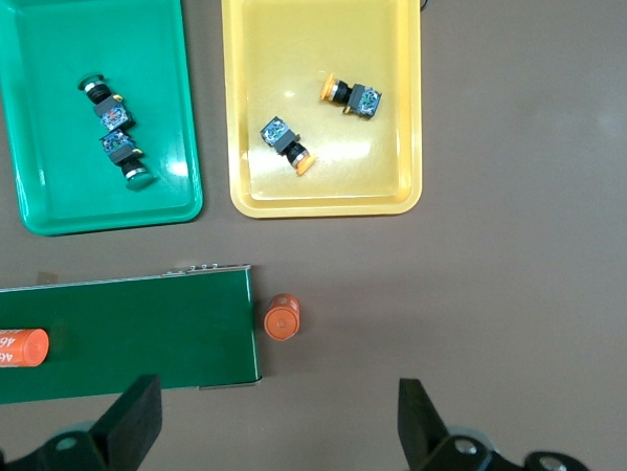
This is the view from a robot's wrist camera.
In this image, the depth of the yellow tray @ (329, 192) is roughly 586 millimeters.
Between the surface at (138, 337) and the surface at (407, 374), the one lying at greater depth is the surface at (407, 374).
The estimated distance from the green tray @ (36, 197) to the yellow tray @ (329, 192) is 416 millimeters.
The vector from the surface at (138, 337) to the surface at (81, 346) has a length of 76 millimeters.
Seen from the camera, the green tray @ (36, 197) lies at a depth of 567 millimeters.
